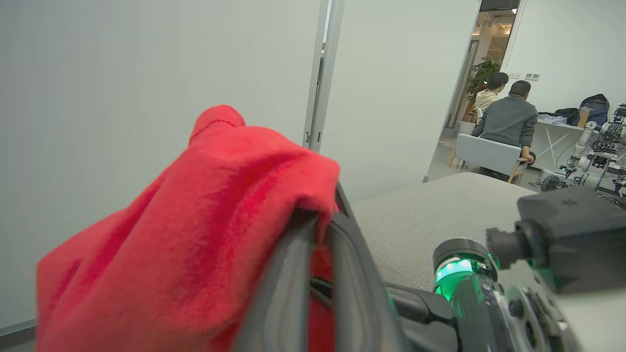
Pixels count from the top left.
In the depth comparison of the spot at 442,165 and the spot at 414,150, the closer one is the spot at 414,150.
The range from the camera to the spot at 370,84 is 0.910 meters.
Along the camera's viewing axis, the spot at 379,20 is 0.831 meters out.
The additional distance from the camera to the spot at 319,35, beyond the spot at 232,87, is 0.109 meters.
The camera sees the spot at 440,220 at a depth of 0.612 meters.
The real-world distance between the spot at 370,84 and the spot at 379,20 is approximately 0.216 meters.
